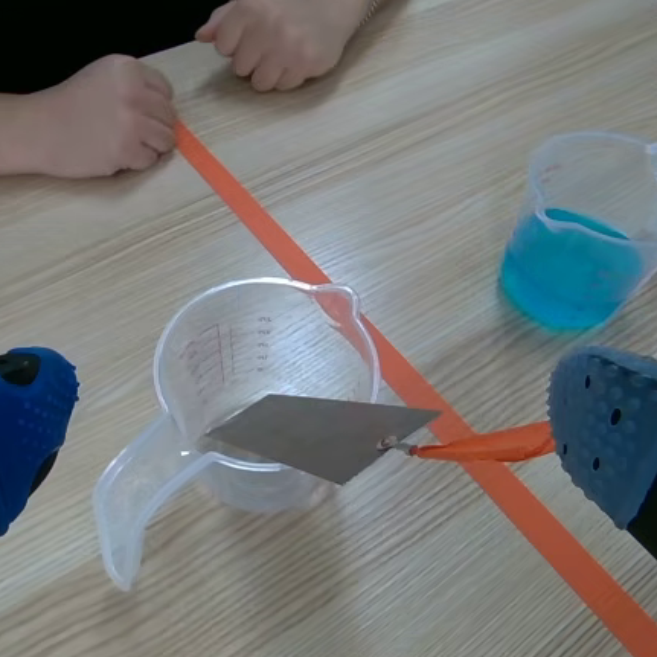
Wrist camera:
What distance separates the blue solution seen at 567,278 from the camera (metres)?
0.325 metres
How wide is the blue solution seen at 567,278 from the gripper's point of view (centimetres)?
7.0 centimetres
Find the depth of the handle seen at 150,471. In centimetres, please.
22.8 centimetres
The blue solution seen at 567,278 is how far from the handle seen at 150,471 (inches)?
9.7 inches
